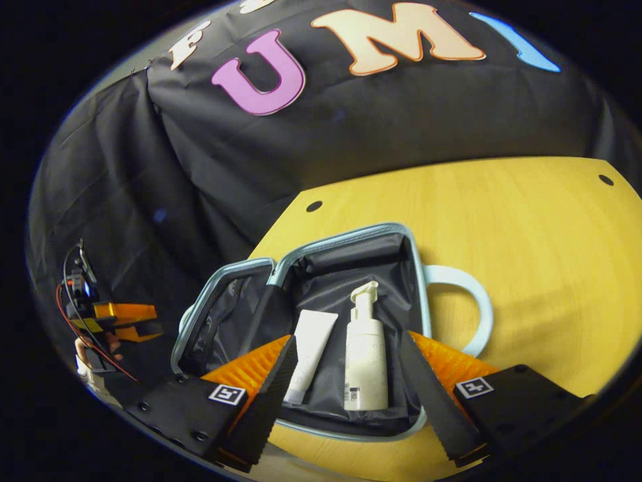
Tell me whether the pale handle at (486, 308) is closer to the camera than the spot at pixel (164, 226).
Yes

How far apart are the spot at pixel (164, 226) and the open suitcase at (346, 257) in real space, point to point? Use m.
Roughly 0.861 metres in a straight line.

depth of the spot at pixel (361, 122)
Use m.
Its depth is about 0.520 metres.

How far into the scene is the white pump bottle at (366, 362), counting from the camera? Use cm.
It's 20.0 centimetres away.

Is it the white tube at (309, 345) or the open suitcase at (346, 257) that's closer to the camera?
The white tube is nearer.

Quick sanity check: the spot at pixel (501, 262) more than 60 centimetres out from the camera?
No

